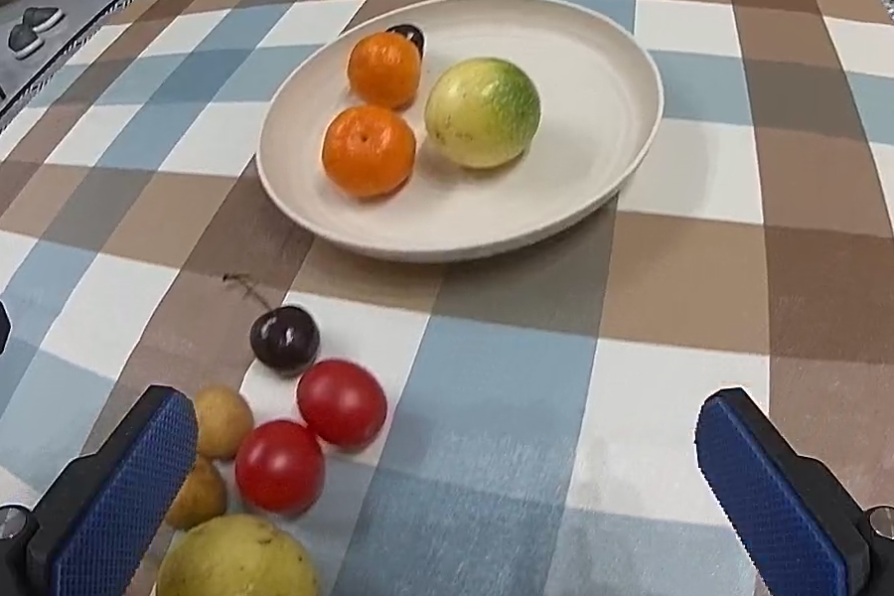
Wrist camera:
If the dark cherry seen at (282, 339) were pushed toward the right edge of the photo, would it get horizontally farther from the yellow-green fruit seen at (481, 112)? no
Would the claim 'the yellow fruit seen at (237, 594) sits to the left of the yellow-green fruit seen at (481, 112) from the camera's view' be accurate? yes
